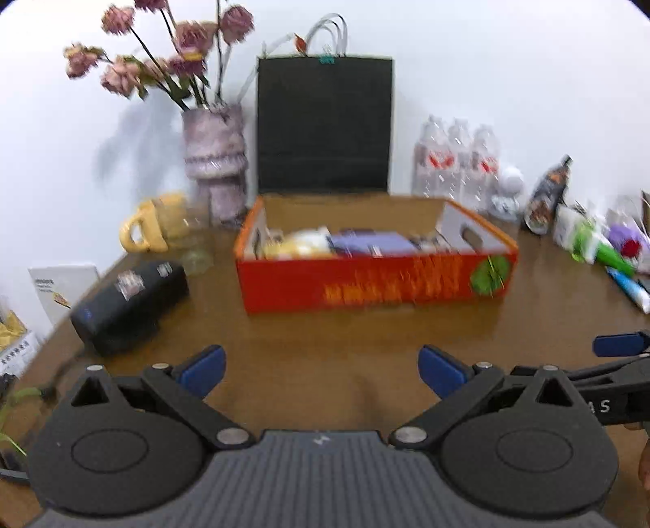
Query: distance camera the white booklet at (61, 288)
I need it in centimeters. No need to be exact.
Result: The camera is 78 centimeters from the white booklet at (61, 288).
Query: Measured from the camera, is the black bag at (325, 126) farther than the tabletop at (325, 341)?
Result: Yes.
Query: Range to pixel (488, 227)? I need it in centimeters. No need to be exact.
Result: About 38 centimeters from the camera.
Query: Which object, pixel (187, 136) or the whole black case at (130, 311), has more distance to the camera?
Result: Pixel (187, 136), I'd say.
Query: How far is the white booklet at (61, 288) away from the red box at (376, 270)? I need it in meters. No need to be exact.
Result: It comes to 1.09 meters.
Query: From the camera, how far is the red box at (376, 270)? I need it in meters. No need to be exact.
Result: Estimated at 0.30 meters.
